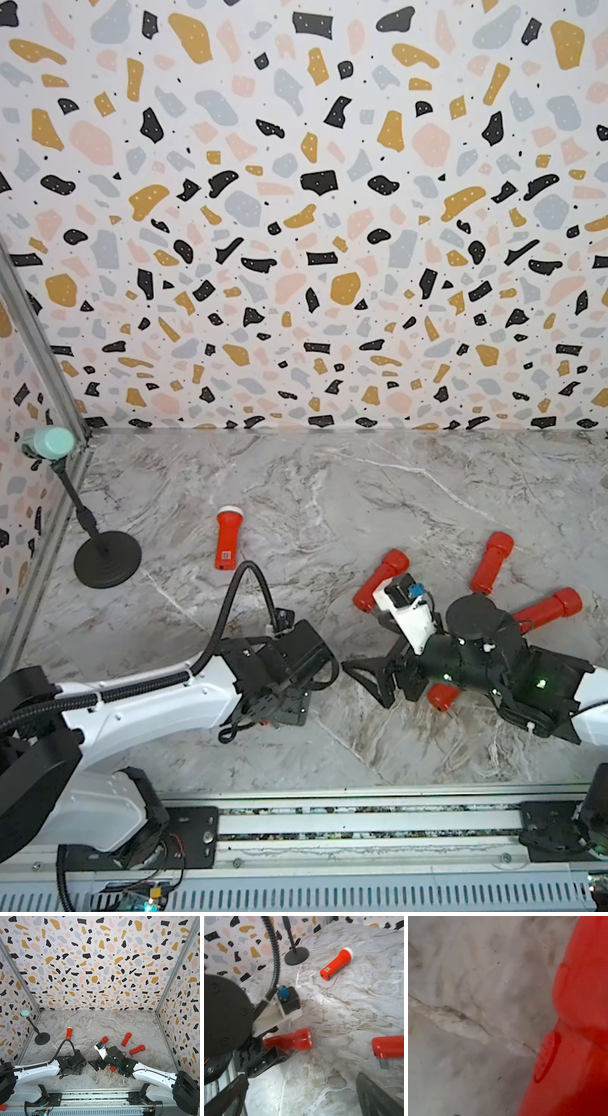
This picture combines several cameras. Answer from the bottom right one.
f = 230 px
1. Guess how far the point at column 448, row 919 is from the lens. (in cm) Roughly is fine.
10 cm
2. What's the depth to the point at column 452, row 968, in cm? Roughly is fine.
11 cm
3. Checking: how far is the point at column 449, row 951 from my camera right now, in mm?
104 mm
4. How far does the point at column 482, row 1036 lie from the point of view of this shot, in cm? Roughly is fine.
11 cm
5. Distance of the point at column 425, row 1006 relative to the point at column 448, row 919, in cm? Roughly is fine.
4 cm
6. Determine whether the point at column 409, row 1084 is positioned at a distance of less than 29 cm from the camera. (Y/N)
Y
